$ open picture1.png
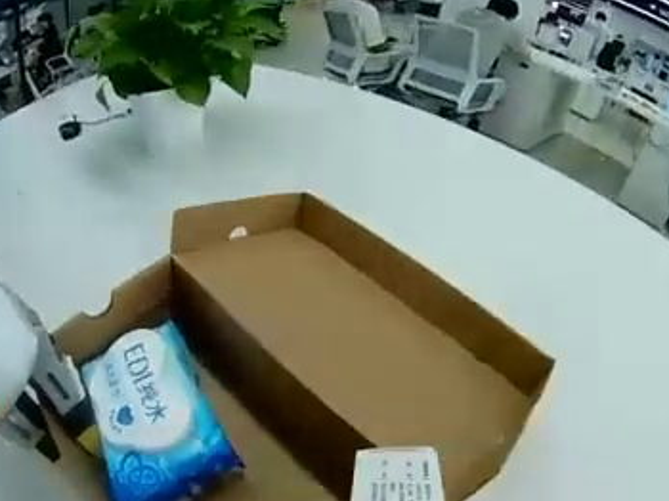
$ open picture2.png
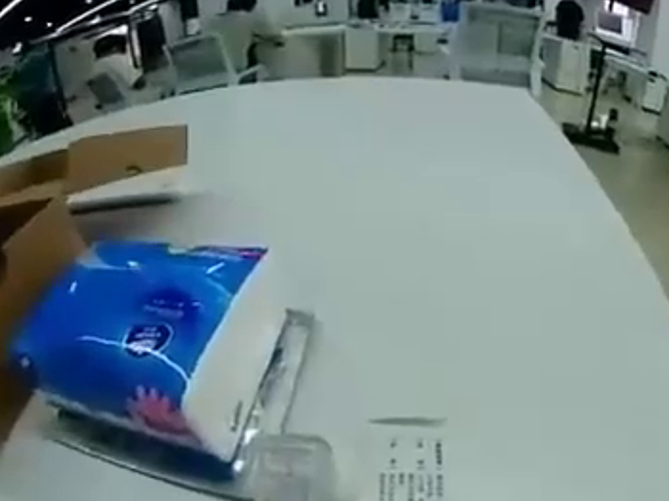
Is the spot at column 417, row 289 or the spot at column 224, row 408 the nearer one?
The spot at column 224, row 408.
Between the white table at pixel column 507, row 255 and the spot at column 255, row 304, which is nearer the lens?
The spot at column 255, row 304.
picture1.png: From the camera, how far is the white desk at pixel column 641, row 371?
About 14.0 in.
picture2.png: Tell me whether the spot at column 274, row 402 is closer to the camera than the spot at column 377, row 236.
Yes.
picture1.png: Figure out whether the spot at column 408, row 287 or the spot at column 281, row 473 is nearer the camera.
The spot at column 281, row 473.
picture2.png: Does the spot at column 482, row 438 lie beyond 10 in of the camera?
No.
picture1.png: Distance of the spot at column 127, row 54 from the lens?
About 20.8 in.
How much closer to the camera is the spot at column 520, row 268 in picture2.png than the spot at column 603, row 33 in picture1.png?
139.9 in.
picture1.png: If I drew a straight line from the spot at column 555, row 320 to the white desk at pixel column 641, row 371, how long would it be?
About 5.0 in.
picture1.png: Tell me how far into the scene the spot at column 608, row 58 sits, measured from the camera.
About 155.0 in.
